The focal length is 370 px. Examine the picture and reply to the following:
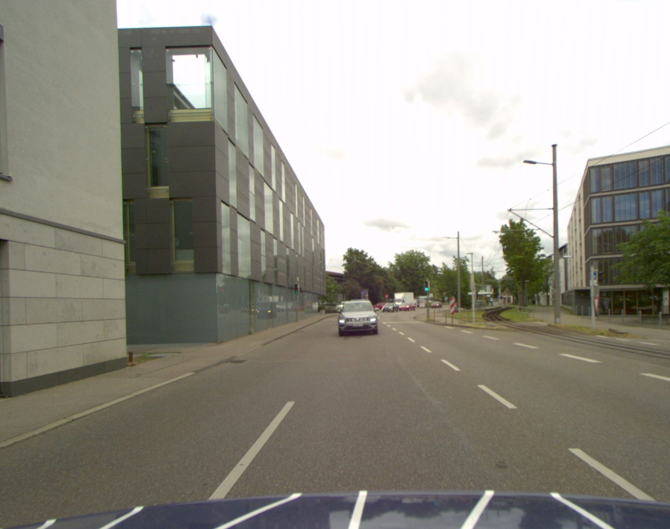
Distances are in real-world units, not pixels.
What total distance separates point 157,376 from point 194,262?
758 cm

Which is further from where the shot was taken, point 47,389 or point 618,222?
point 618,222

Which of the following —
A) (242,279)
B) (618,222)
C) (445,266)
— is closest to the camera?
(242,279)

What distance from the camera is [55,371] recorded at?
780 cm

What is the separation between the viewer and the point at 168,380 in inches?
353

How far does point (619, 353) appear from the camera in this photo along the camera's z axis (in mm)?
10409

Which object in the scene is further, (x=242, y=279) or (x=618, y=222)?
(x=618, y=222)

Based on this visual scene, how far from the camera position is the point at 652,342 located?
1320 cm

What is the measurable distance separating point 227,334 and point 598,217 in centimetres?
3205

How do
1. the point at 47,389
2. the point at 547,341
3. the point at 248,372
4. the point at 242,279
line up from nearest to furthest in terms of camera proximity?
the point at 47,389 < the point at 248,372 < the point at 547,341 < the point at 242,279

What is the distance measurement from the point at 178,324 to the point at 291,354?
626cm

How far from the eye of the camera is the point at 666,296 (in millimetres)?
27602

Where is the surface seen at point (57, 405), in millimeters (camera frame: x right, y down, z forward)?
(-4892, 2530, 6817)

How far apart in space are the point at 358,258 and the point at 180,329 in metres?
64.9

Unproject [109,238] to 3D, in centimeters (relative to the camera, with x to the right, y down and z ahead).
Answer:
(-550, -59, 983)

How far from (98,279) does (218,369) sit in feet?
12.0

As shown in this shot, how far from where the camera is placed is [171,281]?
54.1 ft

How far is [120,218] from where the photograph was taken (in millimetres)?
10296

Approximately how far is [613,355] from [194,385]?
37.2ft

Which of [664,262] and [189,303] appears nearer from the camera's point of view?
[189,303]

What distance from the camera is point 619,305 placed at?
32.9 metres

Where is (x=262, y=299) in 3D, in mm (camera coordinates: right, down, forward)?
(-4222, 2191, 22579)

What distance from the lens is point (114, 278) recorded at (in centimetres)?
983
